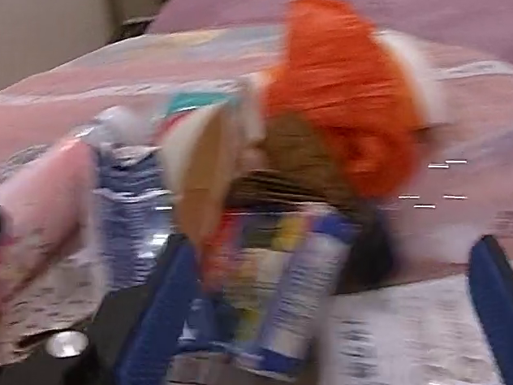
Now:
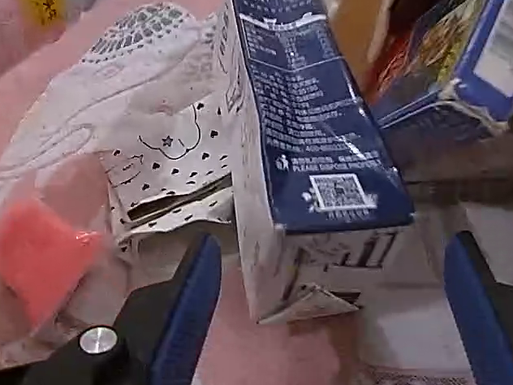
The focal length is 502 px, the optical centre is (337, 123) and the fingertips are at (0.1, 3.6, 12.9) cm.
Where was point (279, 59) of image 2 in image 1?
[129, 227]
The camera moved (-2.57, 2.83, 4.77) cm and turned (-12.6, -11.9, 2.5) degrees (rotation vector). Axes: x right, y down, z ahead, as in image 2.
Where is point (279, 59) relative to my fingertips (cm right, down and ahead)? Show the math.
Match in image 1: (129, 227)
Lens distortion: too large to triangulate
Estimated depth ≈ 15.3 cm
Right of the camera = (x − centre x) × depth ÷ focal length = (279 − 337) × 15.3 ÷ 502 = -1.8 cm
Down from the camera = (y − centre y) × depth ÷ focal length = (59 − 123) × 15.3 ÷ 502 = -2.0 cm
Offset = (right, down, depth) − fingertips = (-1.8, -2.0, 15.3) − (0.1, 3.6, 12.9) = (-1.9, -5.6, 2.4) cm
Between the fingers? no
